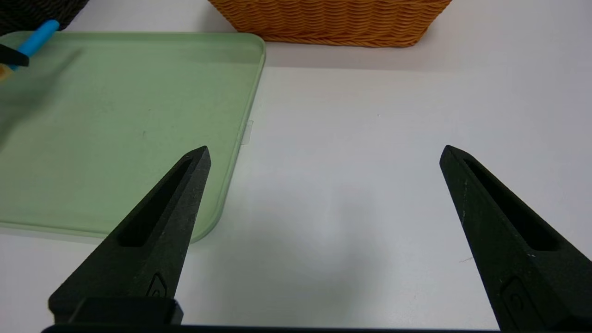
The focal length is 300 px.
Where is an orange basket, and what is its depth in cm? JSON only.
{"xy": [375, 23], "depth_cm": 32.0}
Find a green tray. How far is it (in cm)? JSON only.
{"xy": [122, 98], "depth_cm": 33.6}
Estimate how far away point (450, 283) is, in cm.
20.9
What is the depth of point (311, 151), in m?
0.281
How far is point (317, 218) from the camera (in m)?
0.243
